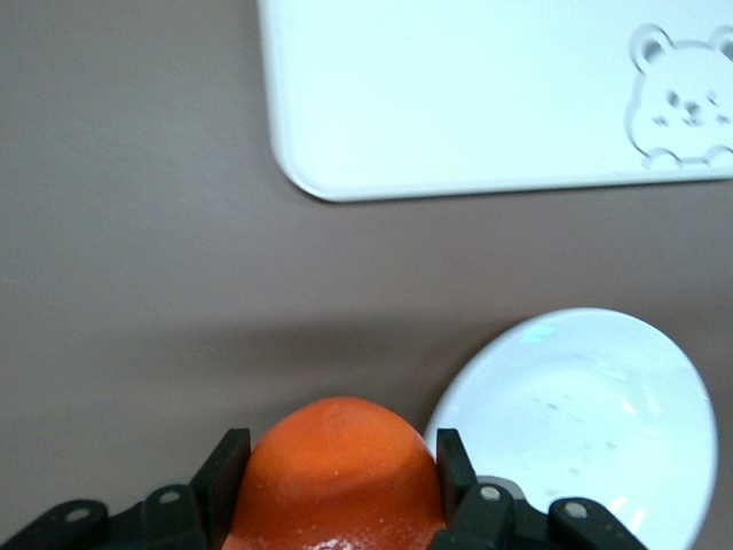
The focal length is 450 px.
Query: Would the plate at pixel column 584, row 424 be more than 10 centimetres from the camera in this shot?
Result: Yes.
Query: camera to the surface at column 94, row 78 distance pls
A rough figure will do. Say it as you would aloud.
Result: Twenty-four centimetres.
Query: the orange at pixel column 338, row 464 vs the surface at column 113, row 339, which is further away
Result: The surface at column 113, row 339.
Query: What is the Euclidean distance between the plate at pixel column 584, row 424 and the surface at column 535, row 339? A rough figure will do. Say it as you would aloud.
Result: Eight centimetres.
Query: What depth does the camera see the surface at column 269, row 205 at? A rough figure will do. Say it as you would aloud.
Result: Twenty-seven centimetres.
